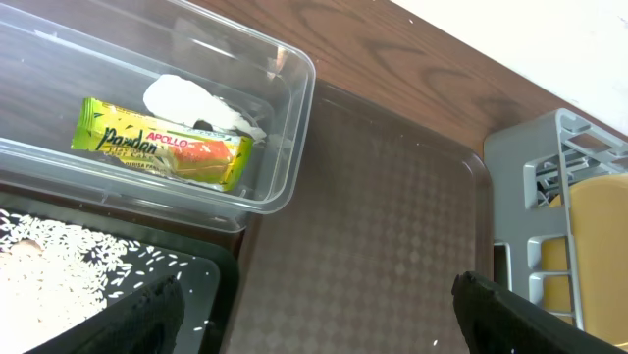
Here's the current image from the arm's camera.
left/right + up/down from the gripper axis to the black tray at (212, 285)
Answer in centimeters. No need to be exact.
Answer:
left: 9cm / down: 13cm
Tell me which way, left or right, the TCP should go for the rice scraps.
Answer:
left
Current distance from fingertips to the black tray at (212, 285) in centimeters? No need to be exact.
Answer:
21cm
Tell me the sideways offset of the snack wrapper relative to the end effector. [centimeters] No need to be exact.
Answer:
left: 13cm
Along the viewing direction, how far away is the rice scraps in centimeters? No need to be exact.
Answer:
23cm
